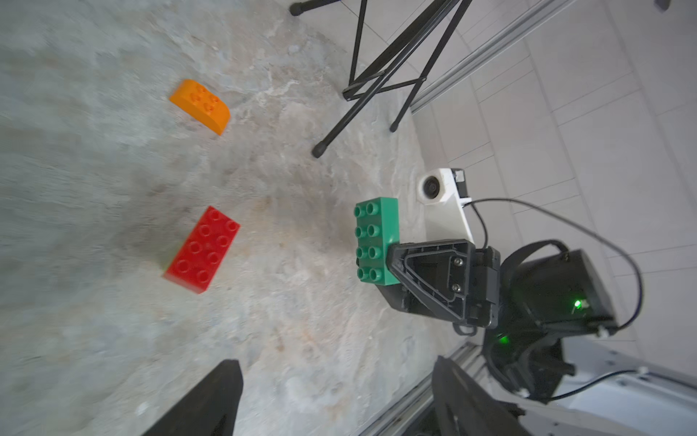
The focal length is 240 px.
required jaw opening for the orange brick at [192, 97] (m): 0.04
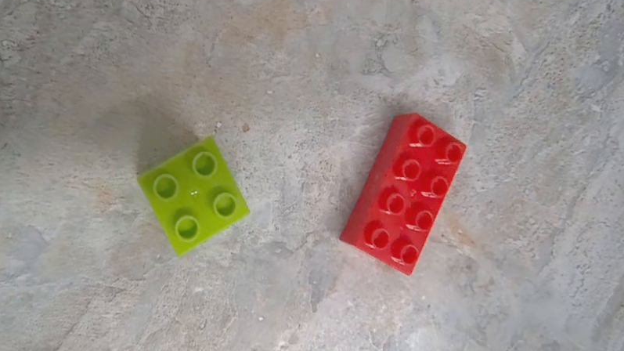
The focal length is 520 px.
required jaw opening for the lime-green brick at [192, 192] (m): 0.03
